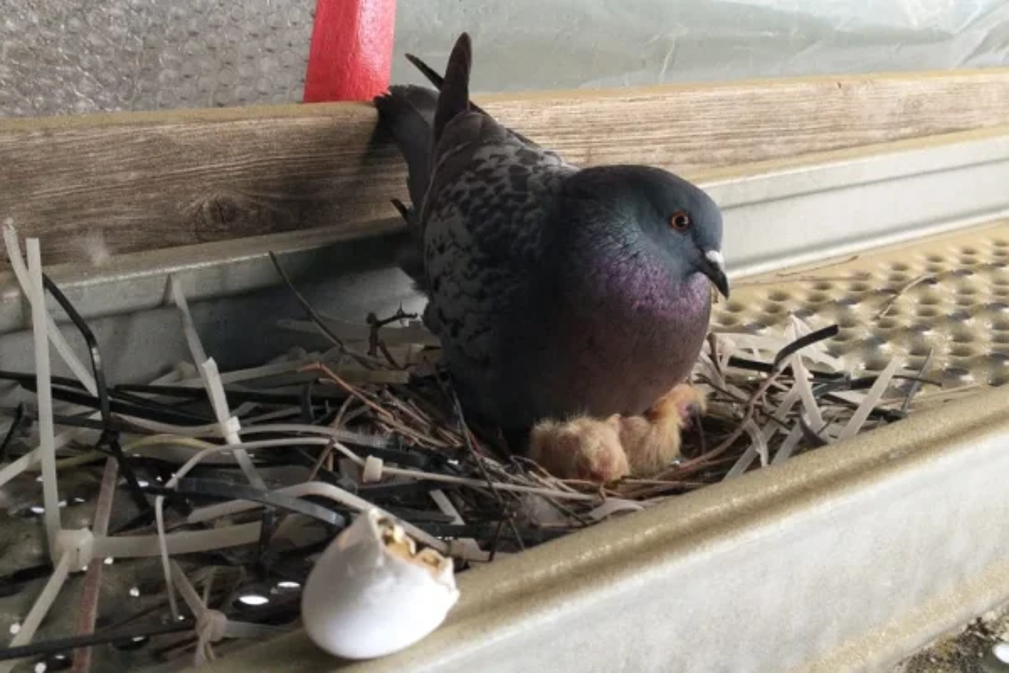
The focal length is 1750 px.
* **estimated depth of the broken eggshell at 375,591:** 0.391 m
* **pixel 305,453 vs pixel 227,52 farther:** pixel 227,52
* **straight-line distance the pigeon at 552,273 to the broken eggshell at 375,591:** 0.182 m
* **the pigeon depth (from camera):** 0.550 m
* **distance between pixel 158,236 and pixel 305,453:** 0.118 m
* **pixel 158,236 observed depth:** 0.608 m
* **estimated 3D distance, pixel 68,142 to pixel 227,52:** 0.127 m
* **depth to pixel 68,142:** 0.574 m
